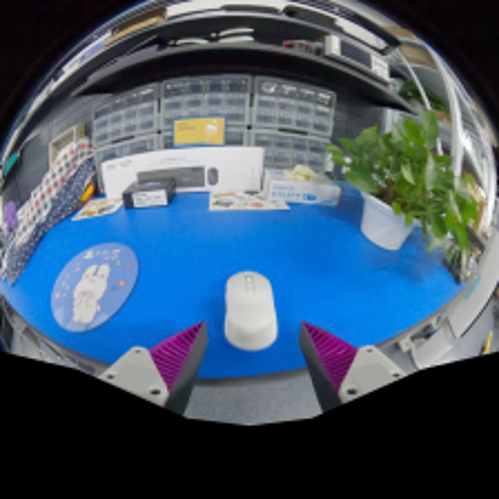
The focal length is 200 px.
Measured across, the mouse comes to 2 inches.
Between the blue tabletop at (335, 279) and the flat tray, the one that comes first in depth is the blue tabletop.
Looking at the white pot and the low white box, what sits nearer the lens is the white pot.
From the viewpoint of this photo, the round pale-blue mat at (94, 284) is 10 inches away.
